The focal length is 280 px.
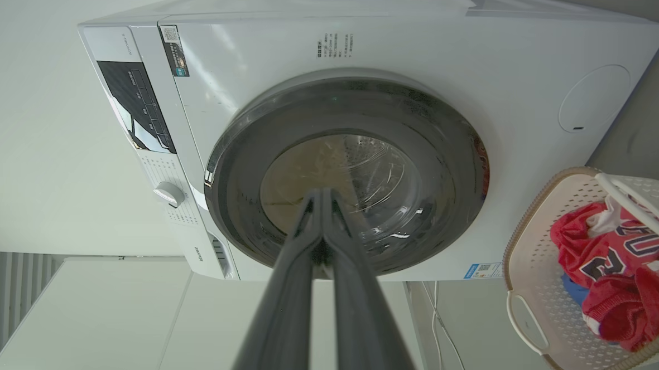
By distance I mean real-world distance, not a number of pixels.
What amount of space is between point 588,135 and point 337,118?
1.442 feet

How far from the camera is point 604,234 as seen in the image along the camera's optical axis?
1.418 ft

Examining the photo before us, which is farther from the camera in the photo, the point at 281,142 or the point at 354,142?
the point at 354,142

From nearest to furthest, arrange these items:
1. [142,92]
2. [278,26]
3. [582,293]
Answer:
[278,26] → [142,92] → [582,293]

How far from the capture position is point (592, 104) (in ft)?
1.414

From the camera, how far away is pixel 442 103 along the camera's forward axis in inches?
14.35

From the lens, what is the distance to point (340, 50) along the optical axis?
1.191ft

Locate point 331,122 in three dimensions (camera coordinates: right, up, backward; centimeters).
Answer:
(0.1, 9.0, -39.0)

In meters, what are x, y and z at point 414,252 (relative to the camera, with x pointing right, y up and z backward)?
(0.183, -0.145, -0.601)

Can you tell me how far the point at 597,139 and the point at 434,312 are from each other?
1053 millimetres

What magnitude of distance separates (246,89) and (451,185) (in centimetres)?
36.0

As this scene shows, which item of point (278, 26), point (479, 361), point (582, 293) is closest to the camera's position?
point (278, 26)

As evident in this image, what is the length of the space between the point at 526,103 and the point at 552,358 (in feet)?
1.366

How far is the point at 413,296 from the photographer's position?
4.957 feet

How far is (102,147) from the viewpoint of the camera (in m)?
0.998

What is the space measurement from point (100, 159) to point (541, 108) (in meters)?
1.375

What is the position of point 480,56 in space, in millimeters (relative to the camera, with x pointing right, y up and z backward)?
(206, 177, -377)

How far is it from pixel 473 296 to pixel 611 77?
796 millimetres

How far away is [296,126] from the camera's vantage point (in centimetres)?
39.0

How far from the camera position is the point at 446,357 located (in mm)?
1178

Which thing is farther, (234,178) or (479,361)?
(479,361)

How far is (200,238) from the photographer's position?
2.051 ft

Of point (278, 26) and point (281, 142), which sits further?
point (281, 142)
